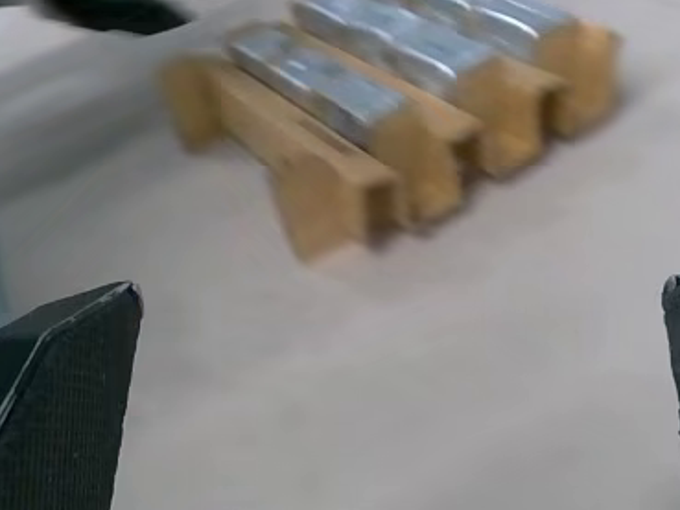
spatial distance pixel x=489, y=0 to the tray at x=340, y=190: 0.13 metres
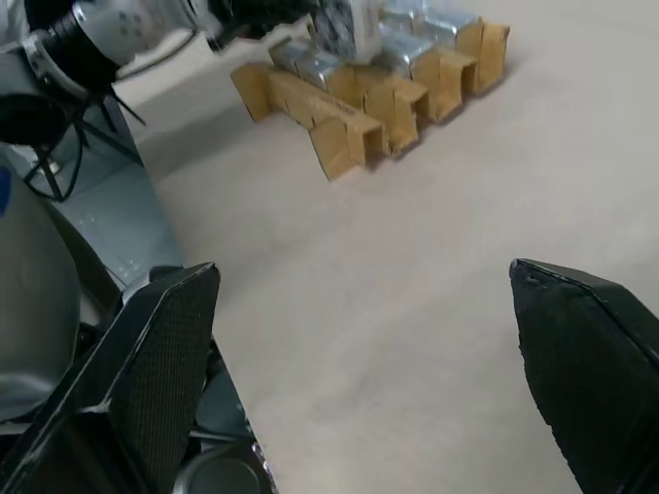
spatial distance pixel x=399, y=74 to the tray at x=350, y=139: 0.07 metres
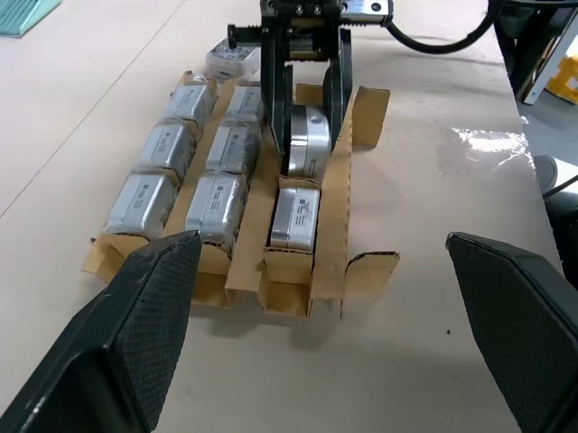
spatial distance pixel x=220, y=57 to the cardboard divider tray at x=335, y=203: 0.21 metres
